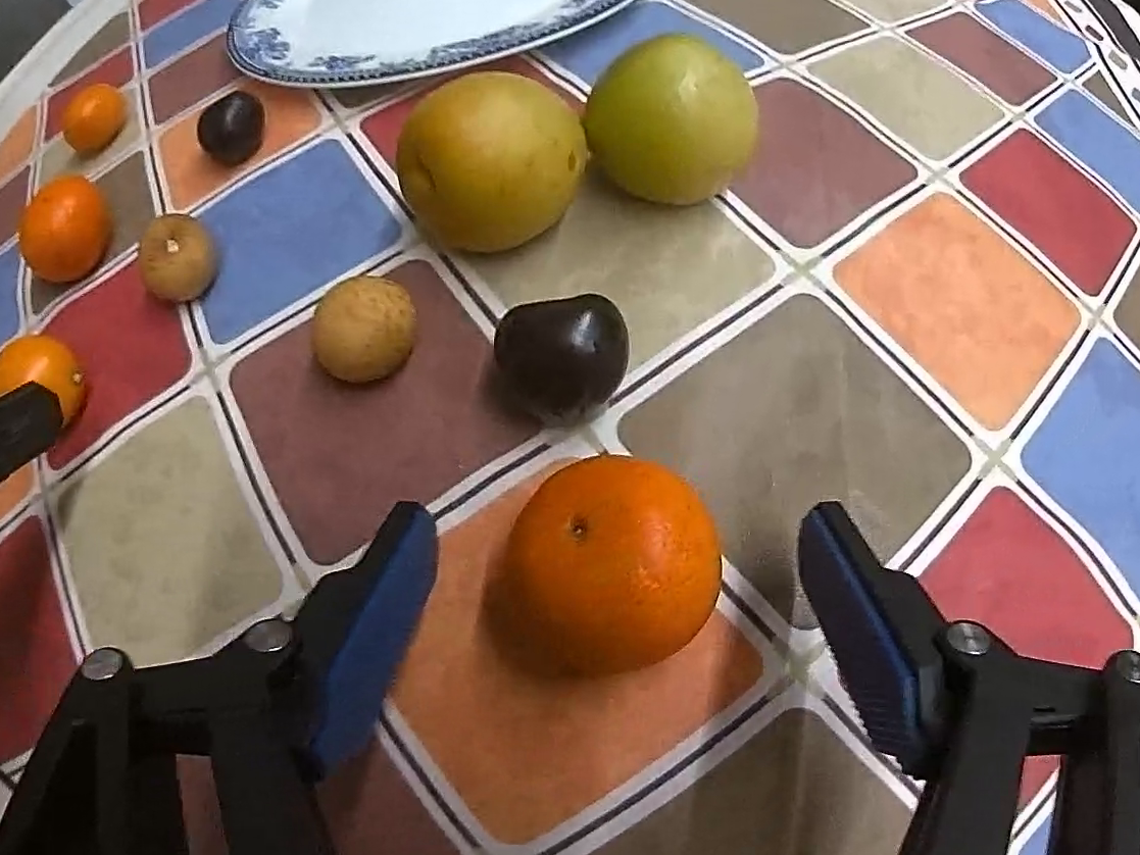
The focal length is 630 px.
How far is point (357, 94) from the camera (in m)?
0.219
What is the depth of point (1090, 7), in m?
0.311
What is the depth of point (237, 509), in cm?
13.4
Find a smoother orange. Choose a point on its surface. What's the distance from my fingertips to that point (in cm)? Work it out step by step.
Where the fingertips would meet: at (623, 513), depth ≈ 12.9 cm
Smoother orange: at (610, 579), depth ≈ 9.8 cm
Forward = object depth - fingertip depth = 9.8 - 12.9 = -3.1 cm
Right of the fingertips ≈ -0.2 cm
Down from the fingertips ≈ 0.3 cm
Total distance = sqrt(forward^2 + right^2 + down^2) = sqrt((-3.1)^2 + (-0.2)^2 + 0.3^2) = 3.1 cm
